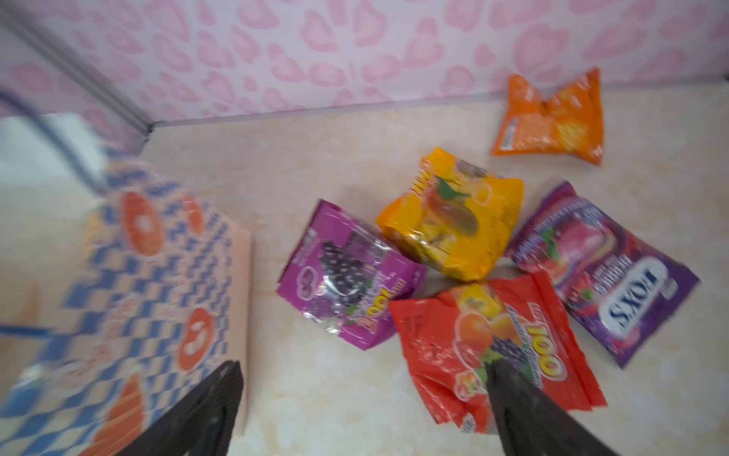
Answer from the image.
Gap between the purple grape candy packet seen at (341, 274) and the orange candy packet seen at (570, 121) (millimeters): 206 mm
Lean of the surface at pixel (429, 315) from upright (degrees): 71°
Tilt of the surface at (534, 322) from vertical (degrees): 70°
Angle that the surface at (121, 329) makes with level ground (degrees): 80°
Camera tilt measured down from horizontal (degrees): 62°
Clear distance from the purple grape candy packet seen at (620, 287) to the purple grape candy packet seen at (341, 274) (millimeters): 105 mm
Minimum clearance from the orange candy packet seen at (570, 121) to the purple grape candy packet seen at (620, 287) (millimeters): 41 mm
